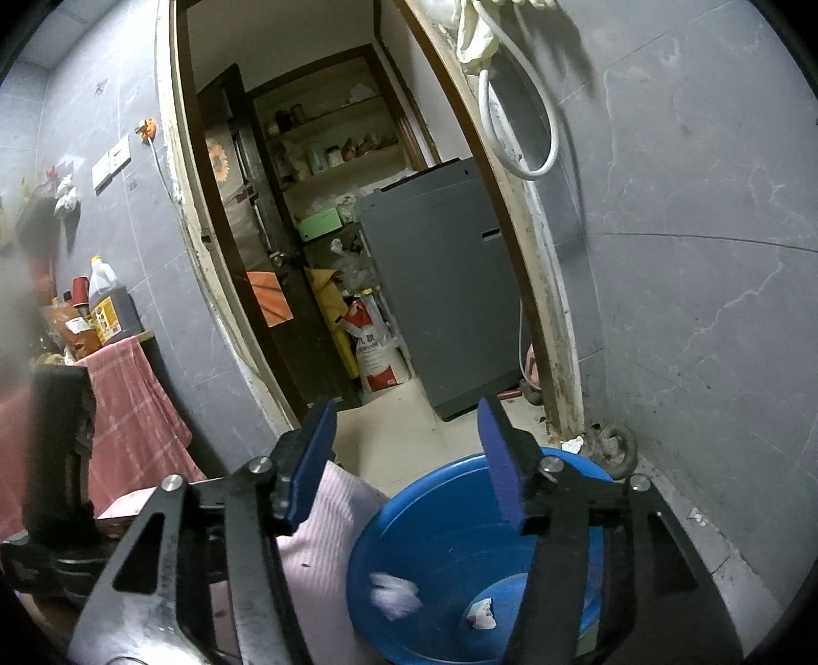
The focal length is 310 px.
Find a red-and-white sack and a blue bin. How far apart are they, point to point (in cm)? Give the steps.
Red-and-white sack: pixel (382, 366), depth ≈ 161.8 cm
Blue bin: pixel (441, 536), depth ≈ 34.0 cm
Offset across the image ≈ 17.0 cm
Depth offset = 161.8 - 34.0 = 127.8 cm
Straight-line distance = sqrt(offset across the image^2 + depth offset^2) = sqrt(17.0^2 + 127.8^2) = 128.9 cm
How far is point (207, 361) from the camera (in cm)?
64.8
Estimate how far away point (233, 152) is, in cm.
124.2
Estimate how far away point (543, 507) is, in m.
0.061
